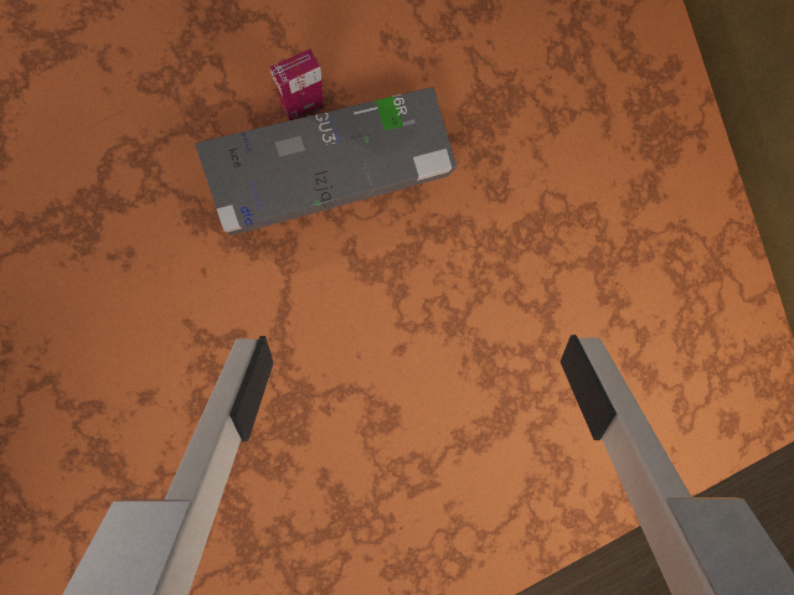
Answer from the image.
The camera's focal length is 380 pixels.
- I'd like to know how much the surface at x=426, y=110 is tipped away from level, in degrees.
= 0
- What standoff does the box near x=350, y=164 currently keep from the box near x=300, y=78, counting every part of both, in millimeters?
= 10
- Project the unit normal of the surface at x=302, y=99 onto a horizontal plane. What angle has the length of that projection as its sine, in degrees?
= 90
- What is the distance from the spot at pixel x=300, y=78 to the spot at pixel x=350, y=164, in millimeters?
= 73
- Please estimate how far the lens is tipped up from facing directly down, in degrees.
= 9
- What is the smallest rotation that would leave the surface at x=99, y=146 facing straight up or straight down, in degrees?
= 0
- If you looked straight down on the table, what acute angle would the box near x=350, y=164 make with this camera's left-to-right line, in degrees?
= 17
